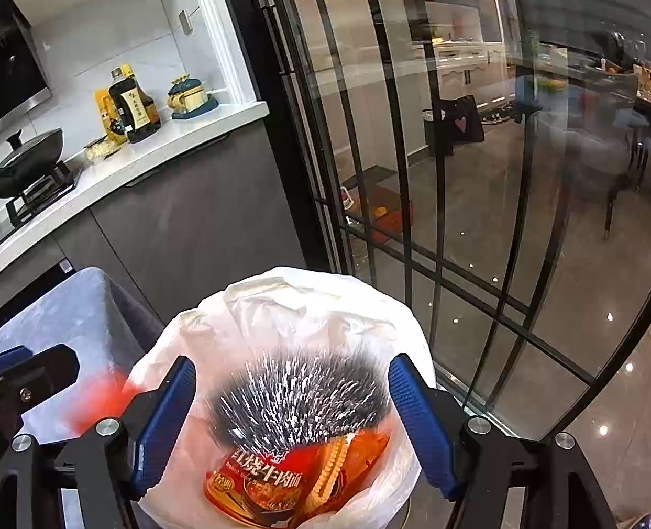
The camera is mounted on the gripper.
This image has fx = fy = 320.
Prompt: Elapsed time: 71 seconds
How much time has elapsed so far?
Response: So far, 71 seconds have elapsed.

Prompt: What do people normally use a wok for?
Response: A wok is normally used for cooking food, such as stir-fries.

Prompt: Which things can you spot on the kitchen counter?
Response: Bottles, a pot-shaped jar, a wok and a stove

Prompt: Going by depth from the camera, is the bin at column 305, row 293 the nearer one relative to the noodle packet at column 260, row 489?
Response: No.

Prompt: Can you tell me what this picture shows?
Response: A gripper with blue pads is held over a white plastic bag containing a bristly grey object and a colourful food packet, in a kitchen beside a glass door with black bars.

